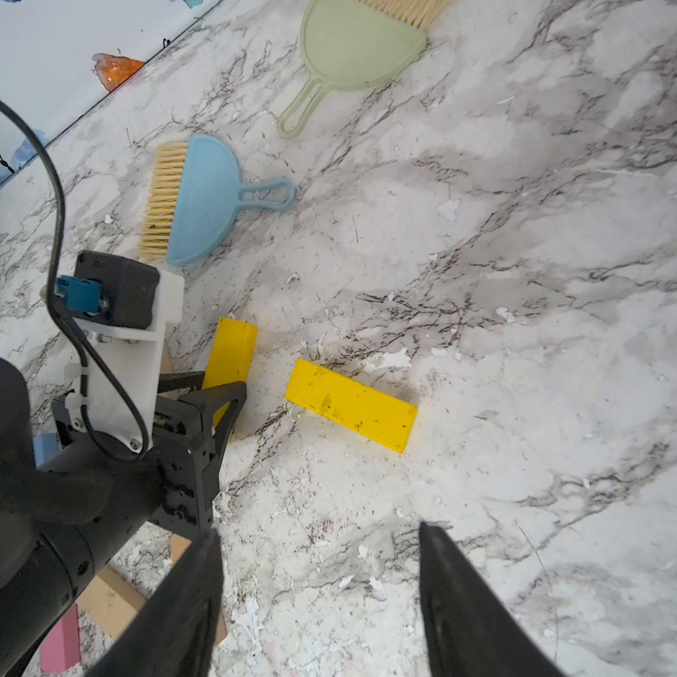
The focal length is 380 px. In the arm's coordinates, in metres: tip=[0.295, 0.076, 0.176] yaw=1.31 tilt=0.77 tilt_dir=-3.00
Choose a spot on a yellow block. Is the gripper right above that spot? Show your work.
Yellow block: pixel (354, 405)
Spot straight below the gripper: (404, 479)
Offset right in the image ≈ -0.030 m
Offset up in the image ≈ 0.045 m
Image right, in the arm's axes = (cos(yaw), sin(yaw)) = (cos(1.31), sin(1.31)) = (0.258, 0.966)
Image up, in the arm's axes = (-sin(yaw), cos(yaw)) = (-0.966, 0.258)
Move = offset right × image right + offset up × image up = -0.030 × (0.258, 0.966) + 0.045 × (-0.966, 0.258) = (-0.051, -0.017) m
Target = tip + move = (0.295, 0.076) + (-0.051, -0.017) = (0.244, 0.059) m
Distance to move = √((-0.051)² + (-0.017)²) = 0.054 m
Lined up (within 0.02 m)? 0.054 ≥ 0.02, so no
